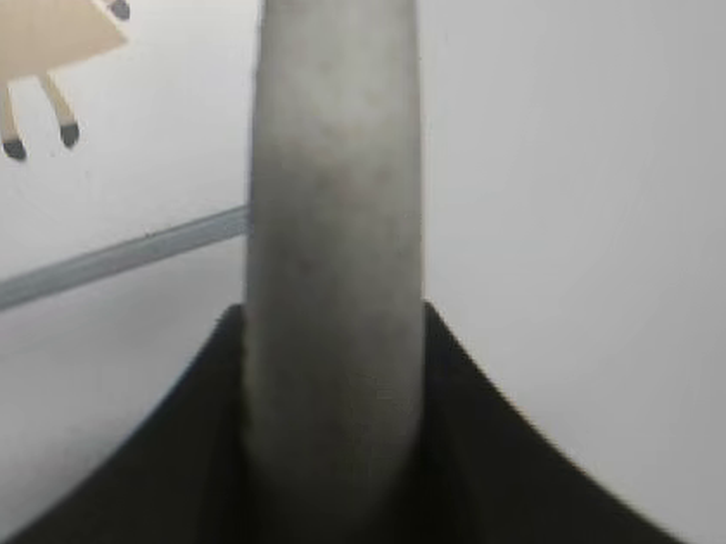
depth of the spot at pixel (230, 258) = 10.5 inches.
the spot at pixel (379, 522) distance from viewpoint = 3.6 inches.
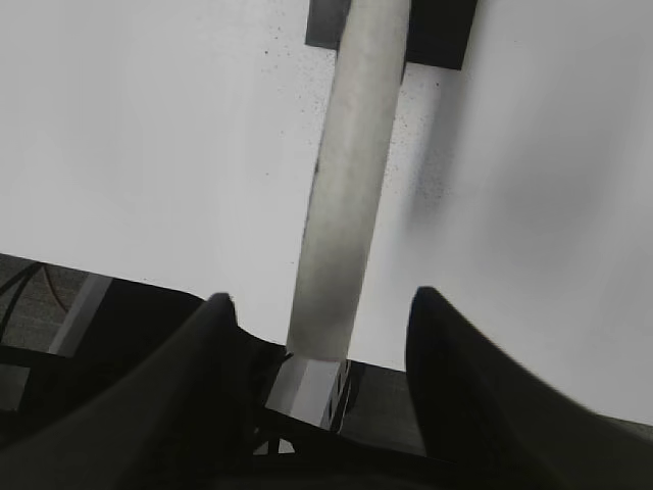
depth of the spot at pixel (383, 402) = 49.2 inches.
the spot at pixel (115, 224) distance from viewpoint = 12.3 inches.
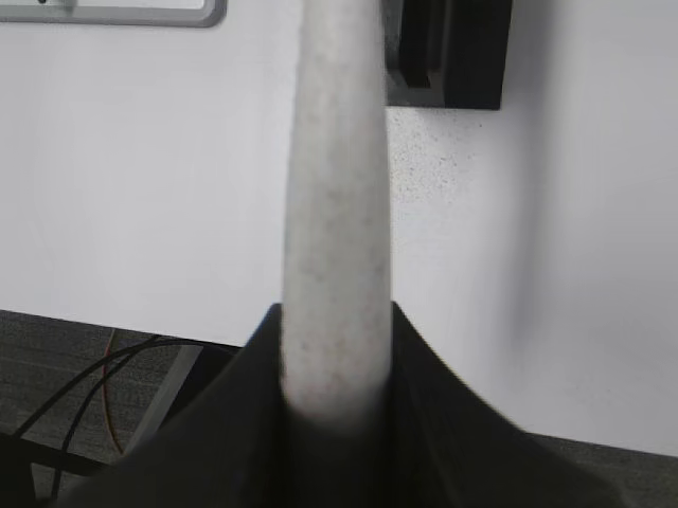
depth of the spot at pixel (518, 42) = 11.3 inches.
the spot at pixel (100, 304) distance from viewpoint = 14.4 inches.
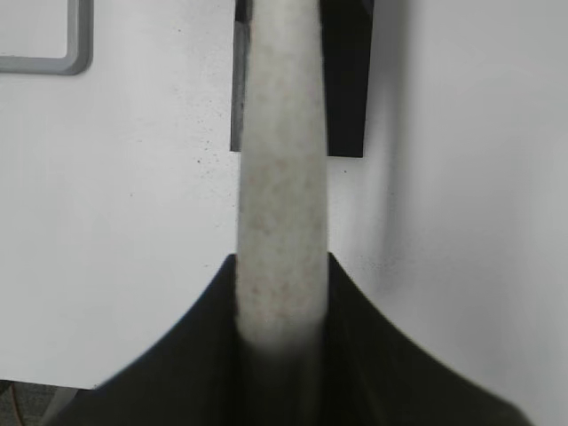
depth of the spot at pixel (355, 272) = 10.4 inches.
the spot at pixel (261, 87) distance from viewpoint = 3.3 inches.
